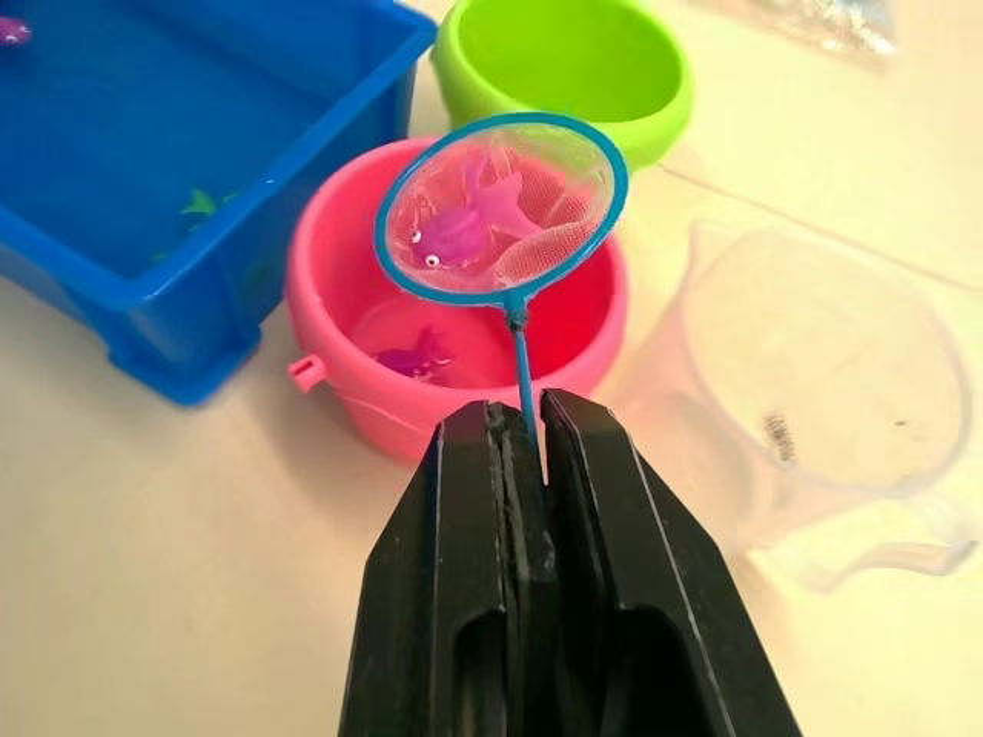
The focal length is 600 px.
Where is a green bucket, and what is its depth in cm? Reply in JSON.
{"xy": [561, 63], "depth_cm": 30.7}
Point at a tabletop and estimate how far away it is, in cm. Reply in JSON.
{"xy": [186, 567], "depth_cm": 21.3}
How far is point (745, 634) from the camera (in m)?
0.056
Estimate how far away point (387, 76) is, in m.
0.236
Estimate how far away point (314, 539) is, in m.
0.221
